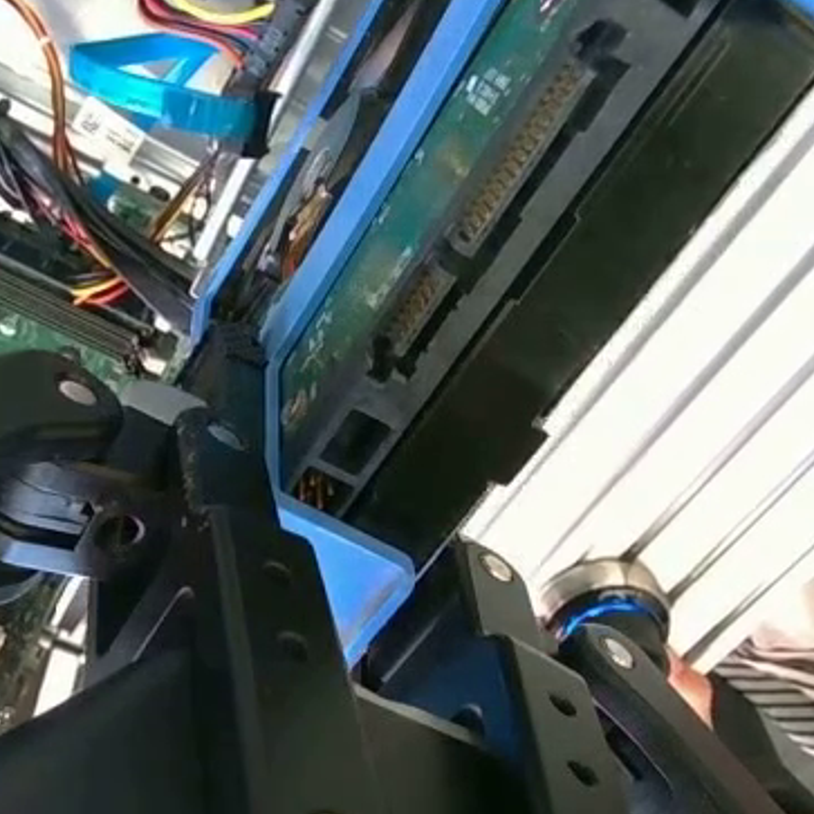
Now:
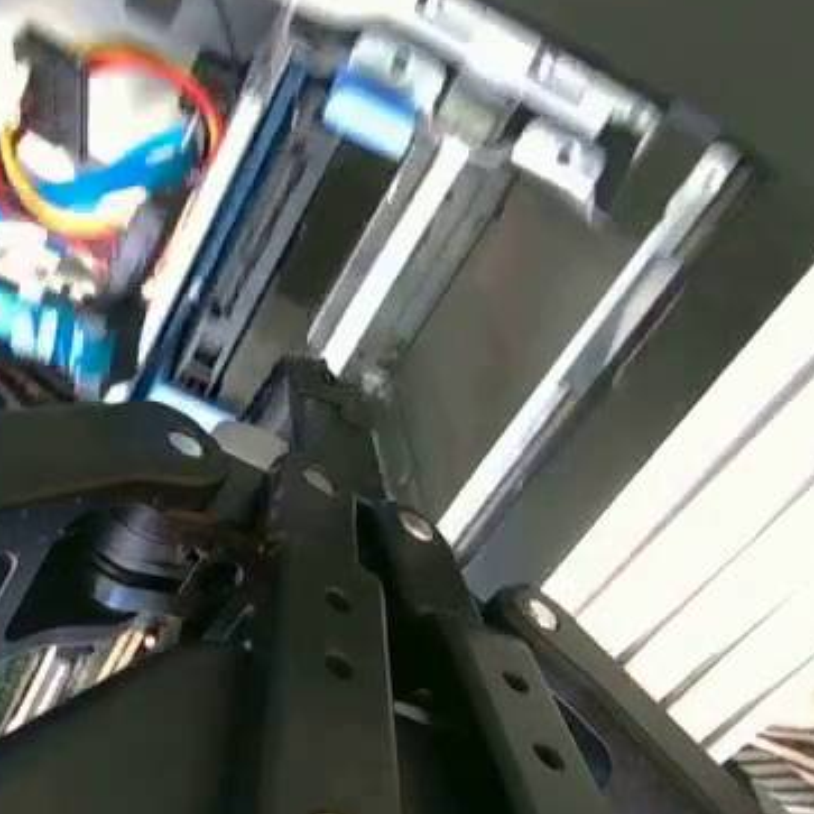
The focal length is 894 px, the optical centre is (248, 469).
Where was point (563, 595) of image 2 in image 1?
[588, 477]
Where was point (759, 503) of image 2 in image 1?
[771, 385]
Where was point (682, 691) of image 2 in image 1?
[697, 575]
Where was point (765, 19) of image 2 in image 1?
out of view
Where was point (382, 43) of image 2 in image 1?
out of view
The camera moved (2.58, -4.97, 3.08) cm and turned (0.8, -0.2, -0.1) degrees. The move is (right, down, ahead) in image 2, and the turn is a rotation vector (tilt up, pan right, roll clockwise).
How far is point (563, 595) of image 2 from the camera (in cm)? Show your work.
Match in image 1: (588, 477)
Lens distortion: small
Without the rotation = (588, 477) rotated by (-0.8, 0.2, 0.1) degrees = (592, 490)
Parallax in y = 490 - 595 = -105 px
Pixels from centre = 490 - 469 = 21 px
Depth = (focal length * move down - pixels from centre * move ahead) / parallax = (894 * (-4.97) - 21 * 3.08) / (-105) = (-4443.18 - 64.68) / (-105) = -4507.86 / (-105) = 42.9 cm
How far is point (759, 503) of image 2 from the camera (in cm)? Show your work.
Match in image 1: (771, 385)
Lens distortion: small
Without the rotation = (771, 385) rotated by (-0.8, 0.2, 0.1) degrees = (775, 398)
Parallax in y = 398 - 503 = -105 px
Pixels from centre = 398 - 469 = -71 px
Depth = (focal length * move down - pixels from centre * move ahead) / parallax = (894 * (-4.97) - (-71) * 3.08) / (-105) = (-4443.18 - (-218.68)) / (-105) = -4224.5 / (-105) = 40.2 cm
